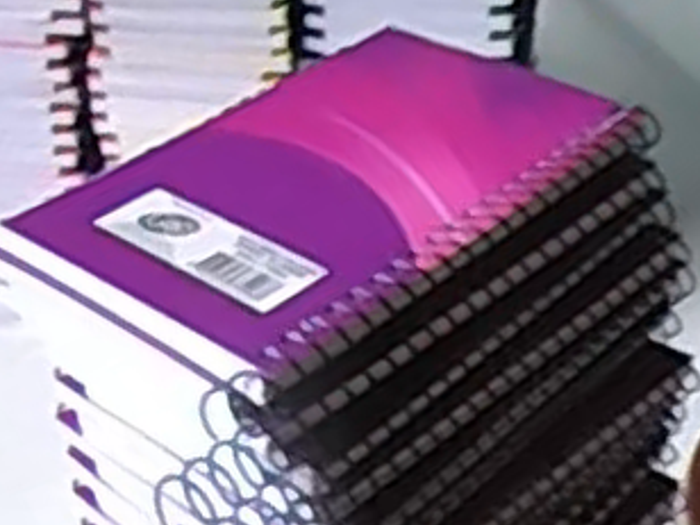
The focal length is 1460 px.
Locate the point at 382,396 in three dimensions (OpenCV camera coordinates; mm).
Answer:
(7, 27, 293)

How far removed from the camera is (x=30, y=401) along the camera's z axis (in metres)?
0.69

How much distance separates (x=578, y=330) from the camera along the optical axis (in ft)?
1.12

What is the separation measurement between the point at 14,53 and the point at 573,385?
0.39 m

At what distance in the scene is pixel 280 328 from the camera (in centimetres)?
27.9

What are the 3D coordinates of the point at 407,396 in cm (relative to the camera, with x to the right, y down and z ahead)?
(1.2, 2.7, 29.8)

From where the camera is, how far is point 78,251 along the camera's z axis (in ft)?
1.00

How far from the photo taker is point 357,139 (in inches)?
13.24

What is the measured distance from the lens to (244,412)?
0.896 feet

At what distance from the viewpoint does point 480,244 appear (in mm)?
307

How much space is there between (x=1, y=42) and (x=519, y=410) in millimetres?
397

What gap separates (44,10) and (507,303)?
38.4 cm

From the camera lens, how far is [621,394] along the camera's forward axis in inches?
14.26

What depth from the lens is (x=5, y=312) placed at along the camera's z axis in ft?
2.45

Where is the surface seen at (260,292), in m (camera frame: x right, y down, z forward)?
(-0.018, 0.006, 0.289)
